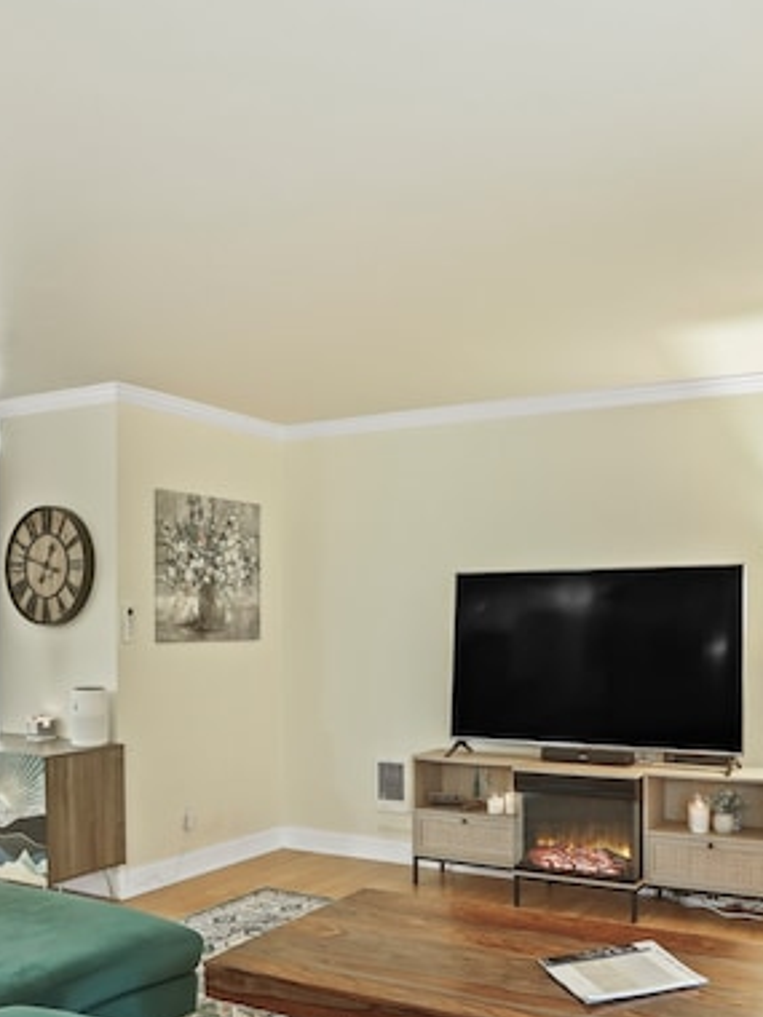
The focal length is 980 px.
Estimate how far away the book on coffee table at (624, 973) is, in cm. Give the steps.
Edges: (540, 962), (707, 982)
Real span: about 40.4 cm
Apparent span = sqrt((707 - 540)^2 + (982 - 962)^2) = 168 px
Distance = focal length * real span / apparent span = 980 * 40.4 / 168 = 235.7 cm
